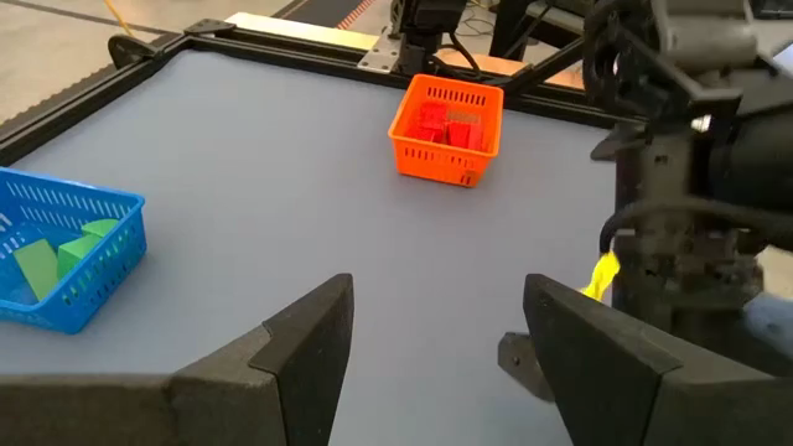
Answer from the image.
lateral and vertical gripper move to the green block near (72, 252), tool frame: left by 25.9 cm, down by 6.5 cm
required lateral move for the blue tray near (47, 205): left
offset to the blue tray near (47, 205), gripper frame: left by 31.9 cm, down by 4.5 cm, forward by 23.6 cm
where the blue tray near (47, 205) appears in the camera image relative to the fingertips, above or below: above
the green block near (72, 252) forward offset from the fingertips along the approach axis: 17.9 cm
